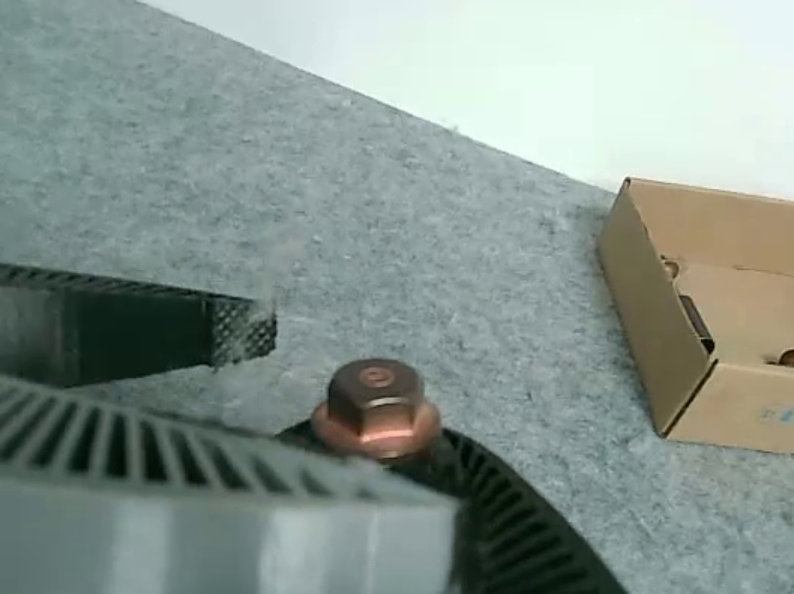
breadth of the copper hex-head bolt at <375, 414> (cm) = 2
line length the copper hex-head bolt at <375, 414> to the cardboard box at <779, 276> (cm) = 41
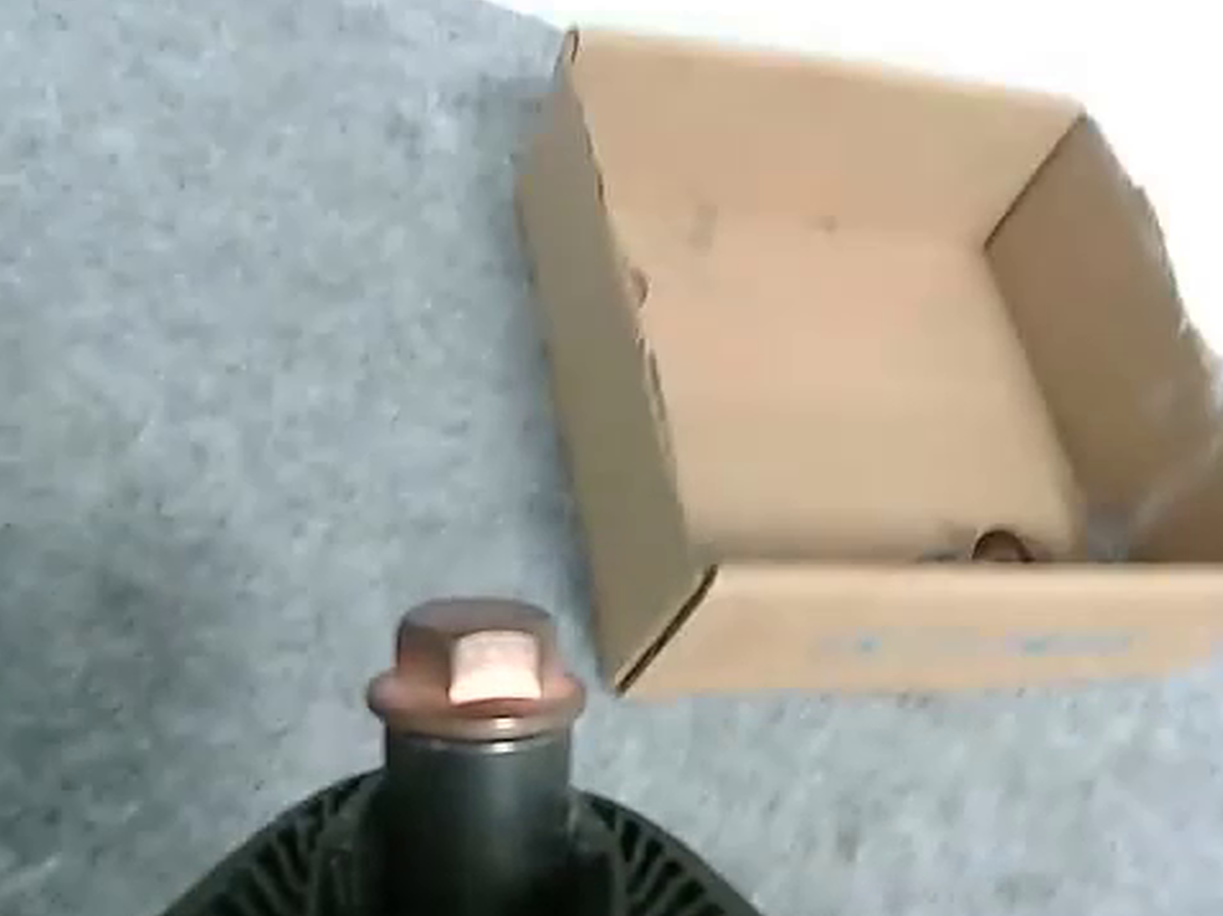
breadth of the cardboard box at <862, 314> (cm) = 17
